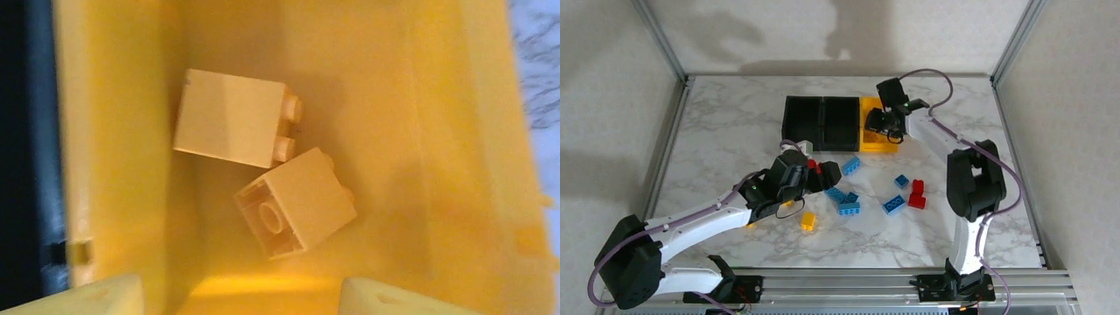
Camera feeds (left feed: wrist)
the yellow bin at (425, 96) lateral side: Right.
estimated depth of the yellow bin at (425, 96): 149 mm.
up/down move to align with the yellow bin at (425, 96) (tool frame): Up by 24 mm.
